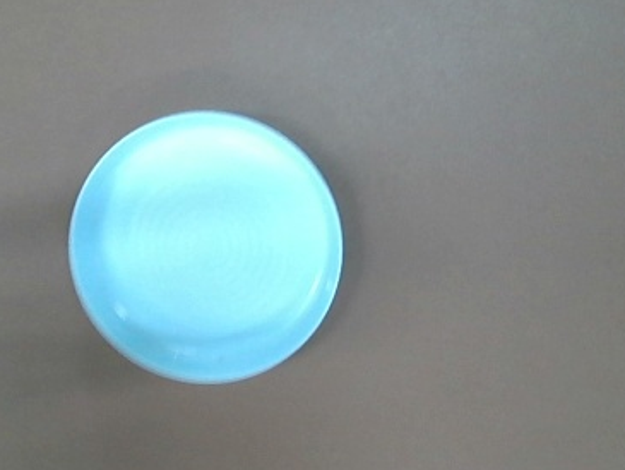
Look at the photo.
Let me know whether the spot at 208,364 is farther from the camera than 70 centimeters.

No

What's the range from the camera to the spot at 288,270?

45.9 centimeters

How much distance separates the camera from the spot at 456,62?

44.4 centimeters

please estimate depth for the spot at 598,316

47.7 centimeters

